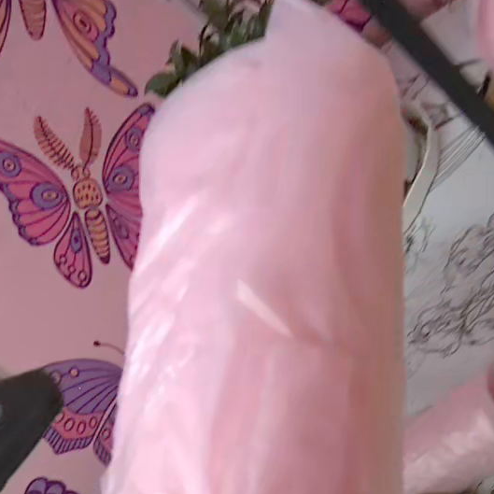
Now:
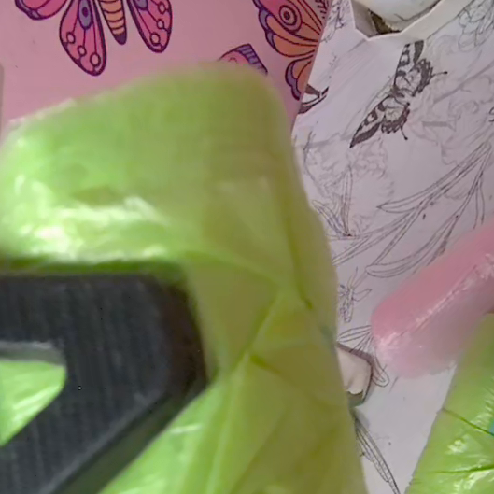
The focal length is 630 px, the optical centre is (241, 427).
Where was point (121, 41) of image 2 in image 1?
[105, 262]
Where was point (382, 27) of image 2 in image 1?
hidden
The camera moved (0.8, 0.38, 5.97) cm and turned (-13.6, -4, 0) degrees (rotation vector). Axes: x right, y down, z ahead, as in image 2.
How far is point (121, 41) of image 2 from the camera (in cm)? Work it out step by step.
In image 1: (105, 262)
Lens distortion: small, but non-square pixels can throw off triangulation
Depth: about 57.4 cm
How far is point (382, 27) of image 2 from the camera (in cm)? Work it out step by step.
In image 1: hidden, so can't triangulate
Depth: about 50.0 cm
